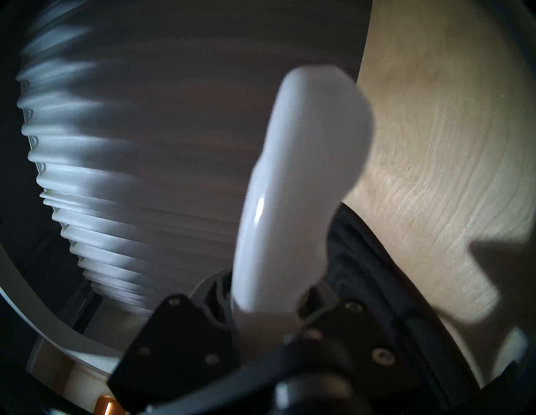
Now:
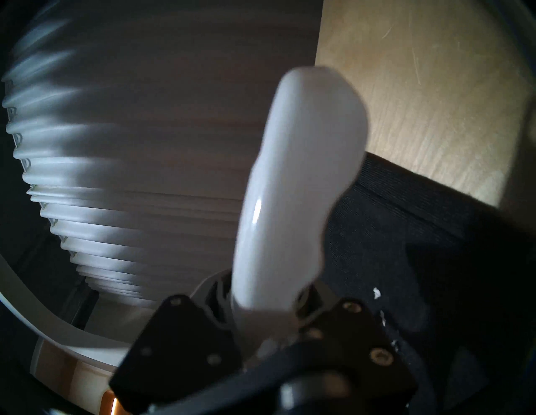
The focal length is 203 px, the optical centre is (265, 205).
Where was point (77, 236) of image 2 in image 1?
[86, 242]
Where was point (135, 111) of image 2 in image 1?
[153, 131]
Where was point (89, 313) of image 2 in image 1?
[91, 316]
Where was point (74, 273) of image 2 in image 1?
[80, 276]
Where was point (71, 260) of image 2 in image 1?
[79, 264]
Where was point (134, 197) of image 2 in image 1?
[145, 213]
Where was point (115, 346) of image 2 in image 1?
[111, 354]
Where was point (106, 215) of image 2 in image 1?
[116, 227]
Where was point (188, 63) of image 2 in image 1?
[208, 90]
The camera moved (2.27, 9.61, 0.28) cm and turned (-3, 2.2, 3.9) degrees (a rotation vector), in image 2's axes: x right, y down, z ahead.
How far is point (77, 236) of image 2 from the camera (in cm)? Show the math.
Same point in image 1: (86, 242)
Lens distortion: too large to triangulate
Depth by eye ≈ 162.9 cm
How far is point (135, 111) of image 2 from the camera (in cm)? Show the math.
Same point in image 1: (153, 131)
Lens distortion: too large to triangulate
Depth by eye ≈ 101.7 cm
